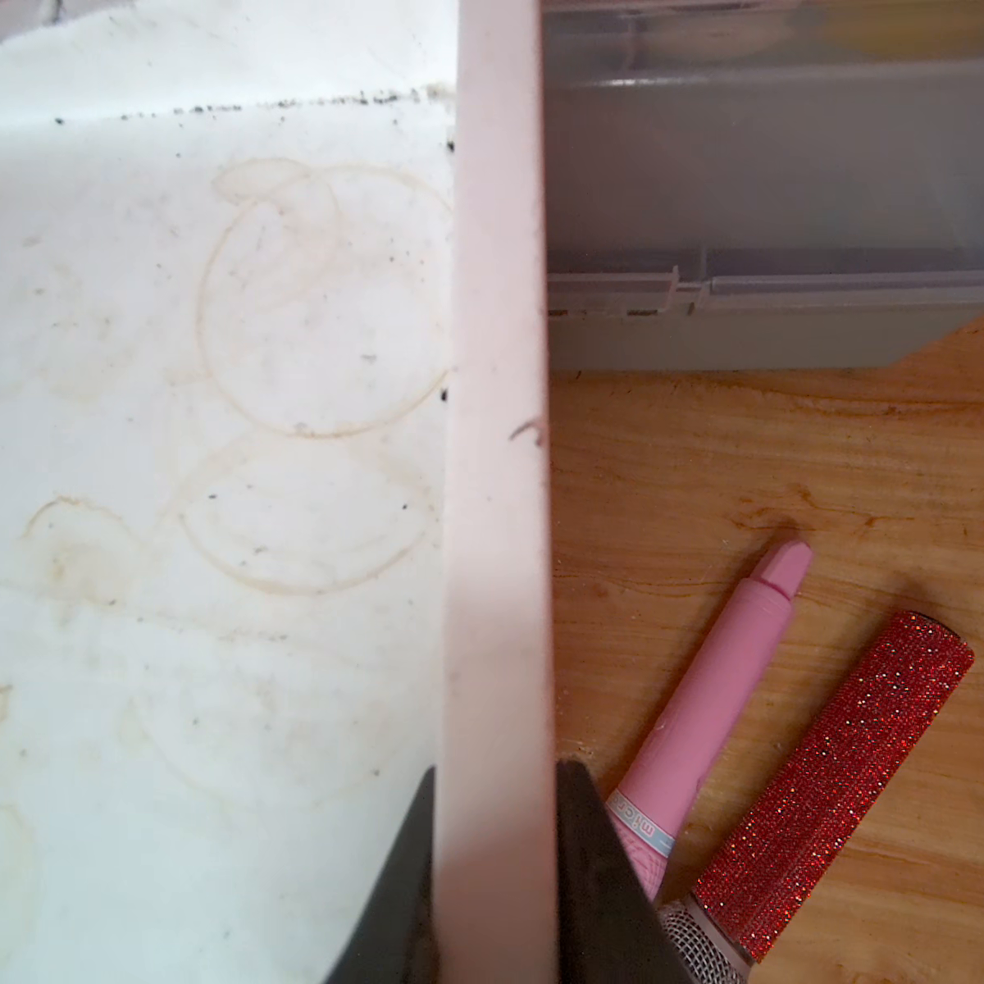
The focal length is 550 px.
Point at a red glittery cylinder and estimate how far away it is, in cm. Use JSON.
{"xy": [780, 849], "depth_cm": 27.2}
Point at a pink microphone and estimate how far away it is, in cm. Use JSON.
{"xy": [649, 804], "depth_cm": 28.3}
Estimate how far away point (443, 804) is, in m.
0.065
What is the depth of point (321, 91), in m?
0.135
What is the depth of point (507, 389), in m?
0.077
